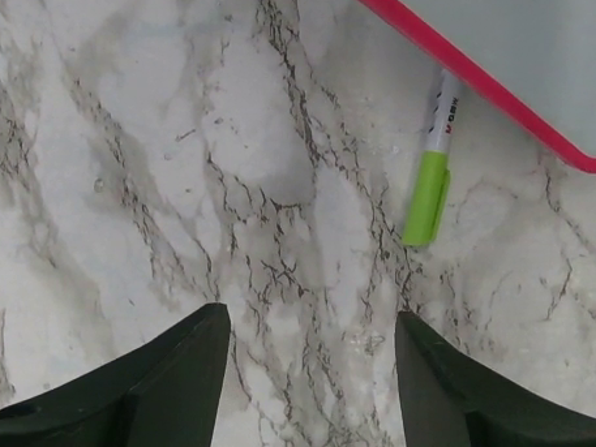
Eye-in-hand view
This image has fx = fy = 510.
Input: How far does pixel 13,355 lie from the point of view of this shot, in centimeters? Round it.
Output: Its depth is about 28 centimeters.
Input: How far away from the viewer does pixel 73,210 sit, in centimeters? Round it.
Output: Looks like 27 centimeters.
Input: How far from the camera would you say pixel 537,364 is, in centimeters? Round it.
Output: Maybe 23 centimeters.
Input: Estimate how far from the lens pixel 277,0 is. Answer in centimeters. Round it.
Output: Roughly 24 centimeters.
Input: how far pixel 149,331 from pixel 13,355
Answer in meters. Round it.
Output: 0.08 meters
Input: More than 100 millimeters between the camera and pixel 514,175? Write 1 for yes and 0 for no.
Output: 1
